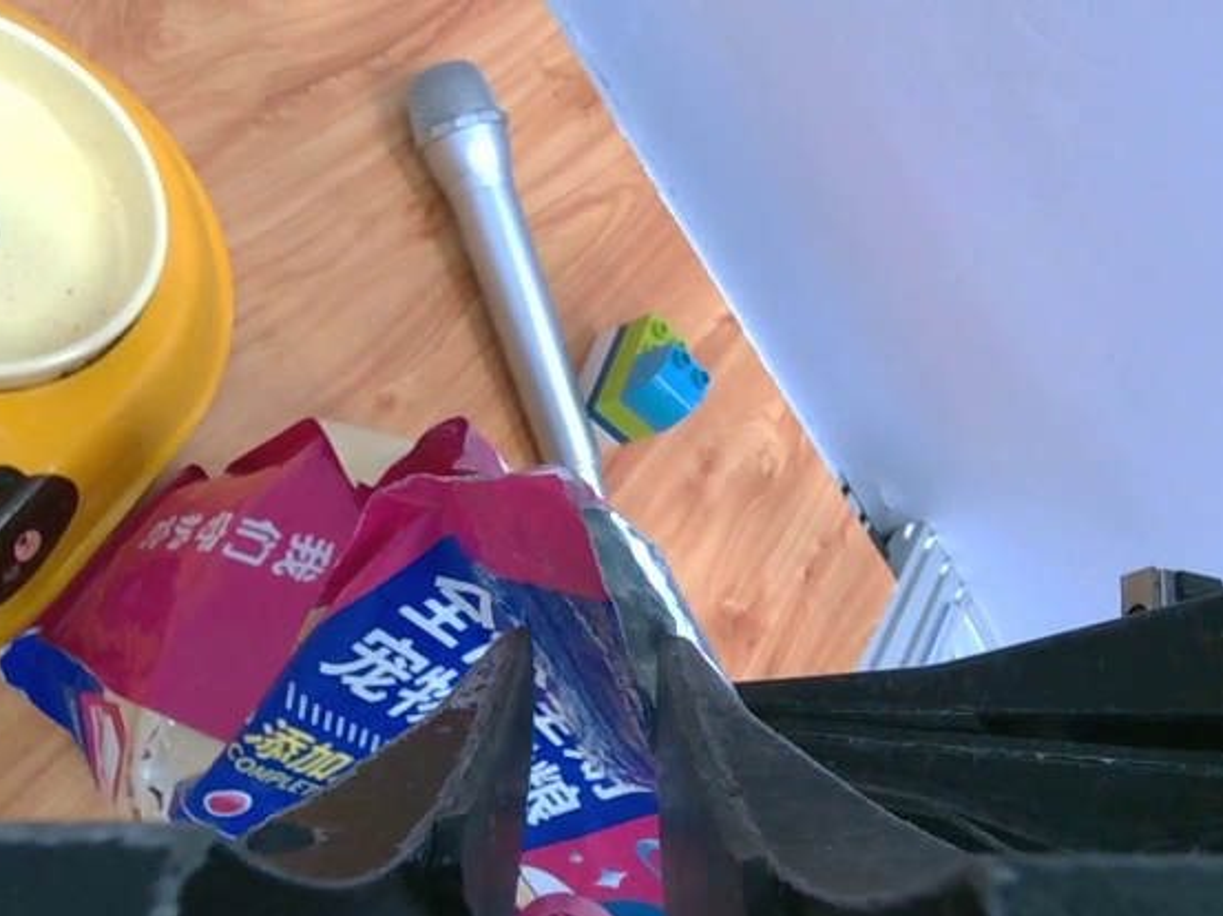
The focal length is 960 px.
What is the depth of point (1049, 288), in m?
0.609
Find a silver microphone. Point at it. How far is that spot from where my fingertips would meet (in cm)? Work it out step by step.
Where the fingertips would meet: at (591, 652), depth ≈ 14.9 cm
Silver microphone: at (456, 116), depth ≈ 46.3 cm
Ahead = object depth − fingertip depth = 46.3 − 14.9 = 31.4 cm
Right of the fingertips ≈ -6.9 cm
Down from the fingertips ≈ -22.4 cm
Total distance = √(ahead² + right² + down²) = √(31.4² + (-6.9)² + (-22.4)²) = 39.2 cm
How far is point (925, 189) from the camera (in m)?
0.604
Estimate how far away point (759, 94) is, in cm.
61.4
